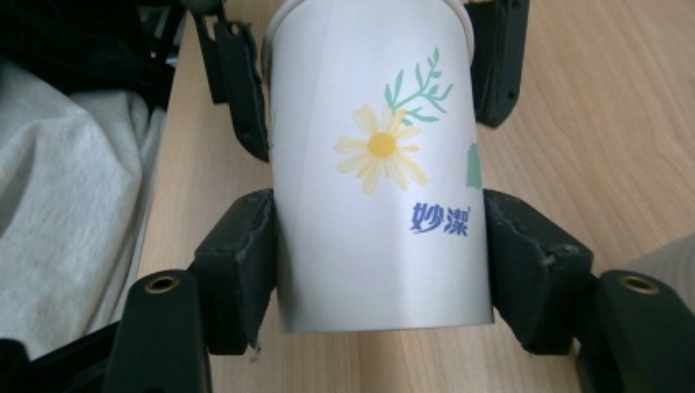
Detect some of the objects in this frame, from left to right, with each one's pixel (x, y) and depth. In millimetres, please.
1. gray fabric: [76, 169], 195 mm
2. gray fabric: [672, 264], 118 mm

